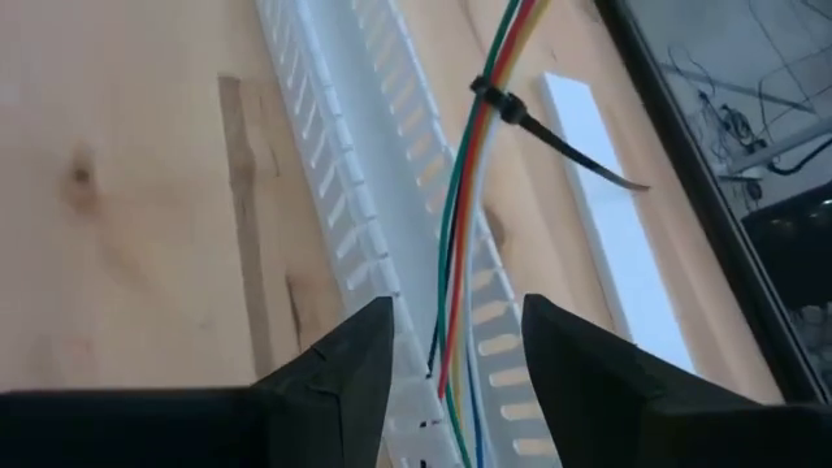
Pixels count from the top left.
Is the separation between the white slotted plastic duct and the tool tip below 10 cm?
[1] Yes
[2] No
[2] No
